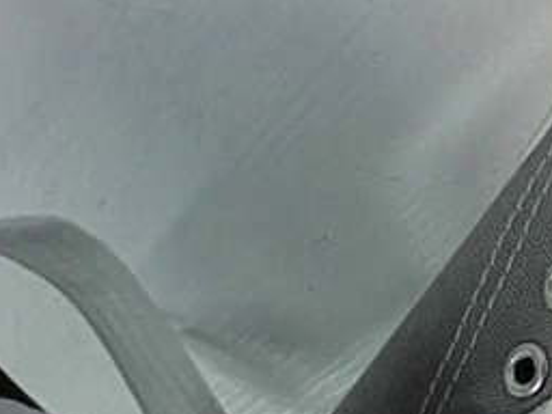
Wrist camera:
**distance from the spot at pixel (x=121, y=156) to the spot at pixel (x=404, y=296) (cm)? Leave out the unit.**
10.7

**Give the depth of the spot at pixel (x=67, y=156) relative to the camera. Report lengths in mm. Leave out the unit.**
251

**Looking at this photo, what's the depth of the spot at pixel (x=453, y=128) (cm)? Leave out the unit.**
17.6

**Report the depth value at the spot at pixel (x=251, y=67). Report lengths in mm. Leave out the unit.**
212

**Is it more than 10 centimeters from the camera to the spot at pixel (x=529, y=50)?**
yes

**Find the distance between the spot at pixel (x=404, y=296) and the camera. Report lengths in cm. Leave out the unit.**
17.8

